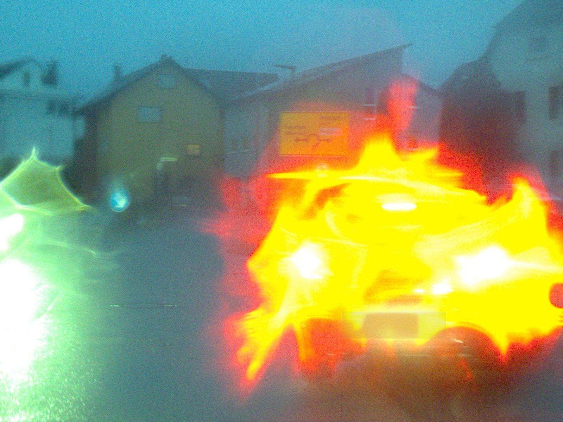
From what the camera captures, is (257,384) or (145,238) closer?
(257,384)

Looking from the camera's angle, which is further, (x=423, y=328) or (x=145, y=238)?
(x=145, y=238)

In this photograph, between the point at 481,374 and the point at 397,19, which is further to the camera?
the point at 397,19

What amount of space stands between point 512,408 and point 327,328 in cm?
138

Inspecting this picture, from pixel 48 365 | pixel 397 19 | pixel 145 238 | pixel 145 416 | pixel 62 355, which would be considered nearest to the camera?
pixel 145 416

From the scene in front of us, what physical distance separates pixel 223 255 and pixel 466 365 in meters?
24.1

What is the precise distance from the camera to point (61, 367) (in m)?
9.85

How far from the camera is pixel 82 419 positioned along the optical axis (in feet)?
25.5

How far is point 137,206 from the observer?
123ft

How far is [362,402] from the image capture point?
8281 mm

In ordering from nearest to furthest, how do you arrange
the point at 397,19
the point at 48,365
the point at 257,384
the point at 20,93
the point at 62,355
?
1. the point at 257,384
2. the point at 48,365
3. the point at 62,355
4. the point at 397,19
5. the point at 20,93

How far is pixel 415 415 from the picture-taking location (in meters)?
8.22

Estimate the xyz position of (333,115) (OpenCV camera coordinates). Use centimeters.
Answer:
(137, -252, 3206)

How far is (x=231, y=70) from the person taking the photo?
3198cm

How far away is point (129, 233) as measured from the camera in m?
37.6

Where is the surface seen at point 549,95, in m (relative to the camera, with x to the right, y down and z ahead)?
(11.09, -4.72, 49.77)

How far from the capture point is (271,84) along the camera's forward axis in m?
32.1

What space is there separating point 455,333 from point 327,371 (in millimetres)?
917

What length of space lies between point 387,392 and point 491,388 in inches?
27.9

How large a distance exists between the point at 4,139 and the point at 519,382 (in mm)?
70758

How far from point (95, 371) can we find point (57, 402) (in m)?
1.10

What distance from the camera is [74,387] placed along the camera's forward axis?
354 inches

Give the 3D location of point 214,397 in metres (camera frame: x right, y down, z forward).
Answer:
(-0.49, 1.34, 8.70)
